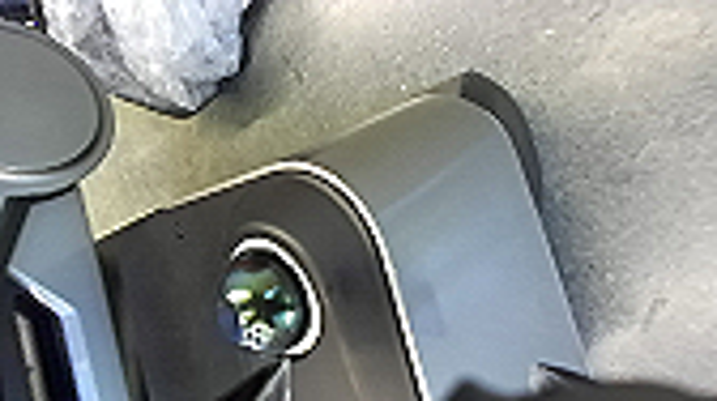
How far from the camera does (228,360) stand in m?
0.20

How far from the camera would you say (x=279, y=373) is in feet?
0.35

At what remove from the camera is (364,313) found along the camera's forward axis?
13.7 cm

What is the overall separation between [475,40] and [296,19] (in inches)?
8.73

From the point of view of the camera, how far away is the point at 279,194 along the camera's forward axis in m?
0.15

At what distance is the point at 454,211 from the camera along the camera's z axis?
0.524 feet

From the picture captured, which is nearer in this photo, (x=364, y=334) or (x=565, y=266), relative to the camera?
(x=364, y=334)

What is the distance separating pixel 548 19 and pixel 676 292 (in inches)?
9.84

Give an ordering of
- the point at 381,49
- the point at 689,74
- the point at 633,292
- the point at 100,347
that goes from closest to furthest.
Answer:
the point at 100,347 → the point at 689,74 → the point at 633,292 → the point at 381,49

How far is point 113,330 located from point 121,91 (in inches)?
12.98

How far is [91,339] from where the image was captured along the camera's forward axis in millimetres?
252

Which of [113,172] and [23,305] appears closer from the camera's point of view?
[23,305]

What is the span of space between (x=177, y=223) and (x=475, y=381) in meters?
0.17

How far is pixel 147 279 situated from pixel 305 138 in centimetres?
28.8

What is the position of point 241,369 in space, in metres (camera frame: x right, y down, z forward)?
(-0.059, 0.085, 0.195)

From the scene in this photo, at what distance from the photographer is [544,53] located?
1.077ft

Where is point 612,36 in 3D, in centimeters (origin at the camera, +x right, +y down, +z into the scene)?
(20.0, -13.0, 30.1)

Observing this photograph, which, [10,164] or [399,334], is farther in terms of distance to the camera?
[10,164]

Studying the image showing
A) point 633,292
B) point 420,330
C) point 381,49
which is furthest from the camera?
point 381,49

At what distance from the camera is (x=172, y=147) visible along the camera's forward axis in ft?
2.21

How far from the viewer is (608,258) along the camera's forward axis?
1.105 feet

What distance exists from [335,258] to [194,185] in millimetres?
591

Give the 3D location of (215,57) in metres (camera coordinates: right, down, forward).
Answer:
(-0.174, -0.176, 0.471)
